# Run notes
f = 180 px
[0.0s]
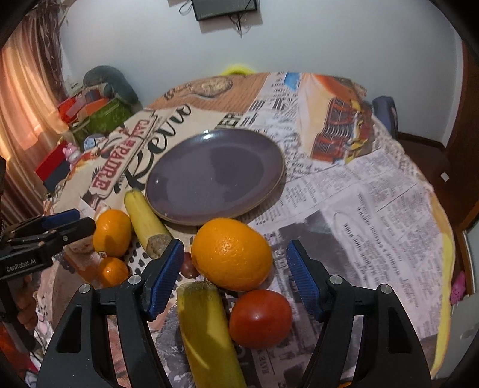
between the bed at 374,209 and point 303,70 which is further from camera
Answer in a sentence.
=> Of the bed at 374,209 and point 303,70, the more remote from the camera is point 303,70.
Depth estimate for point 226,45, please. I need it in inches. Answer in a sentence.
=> From the viewpoint of this photo, point 226,45 is 36.6 in away.
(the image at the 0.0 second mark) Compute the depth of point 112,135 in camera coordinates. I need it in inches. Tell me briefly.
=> Point 112,135 lies at roughly 15.0 in from the camera.
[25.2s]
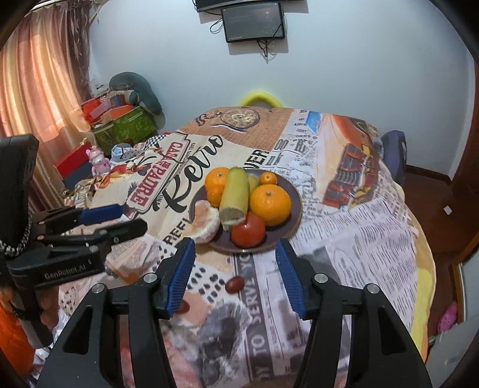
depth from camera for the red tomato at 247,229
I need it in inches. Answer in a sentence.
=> The red tomato at 247,229 has a depth from the camera of 9.4 in.
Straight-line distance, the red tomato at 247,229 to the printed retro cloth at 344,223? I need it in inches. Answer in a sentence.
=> The estimated distance from the printed retro cloth at 344,223 to the red tomato at 247,229 is 6.5 in.
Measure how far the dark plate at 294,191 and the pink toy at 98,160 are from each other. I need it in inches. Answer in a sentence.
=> The estimated distance from the pink toy at 98,160 to the dark plate at 294,191 is 38.4 in.
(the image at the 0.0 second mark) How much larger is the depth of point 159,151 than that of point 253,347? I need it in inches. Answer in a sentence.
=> Compared with point 253,347, point 159,151 is farther from the lens by 8.8 in.
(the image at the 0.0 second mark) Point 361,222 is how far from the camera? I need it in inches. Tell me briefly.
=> The range from the camera to point 361,222 is 6.6 in.
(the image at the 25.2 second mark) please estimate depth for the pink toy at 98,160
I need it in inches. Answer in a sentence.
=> The pink toy at 98,160 has a depth from the camera of 31.0 in.
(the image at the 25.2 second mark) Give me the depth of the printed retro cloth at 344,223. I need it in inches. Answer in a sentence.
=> By my estimate, the printed retro cloth at 344,223 is 10.5 in from the camera.
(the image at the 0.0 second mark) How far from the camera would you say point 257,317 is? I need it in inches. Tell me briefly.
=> The picture puts point 257,317 at a depth of 4.1 in.
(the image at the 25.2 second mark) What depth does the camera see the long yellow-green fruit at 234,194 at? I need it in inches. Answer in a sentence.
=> The estimated depth of the long yellow-green fruit at 234,194 from the camera is 9.5 in.
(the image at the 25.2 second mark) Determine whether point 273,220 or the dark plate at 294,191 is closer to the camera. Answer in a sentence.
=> Of point 273,220 and the dark plate at 294,191, the one in front from the camera's view is point 273,220.
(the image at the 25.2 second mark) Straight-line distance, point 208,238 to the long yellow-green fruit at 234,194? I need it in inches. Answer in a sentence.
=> Taking depth into account, point 208,238 and the long yellow-green fruit at 234,194 are 3.0 in apart.
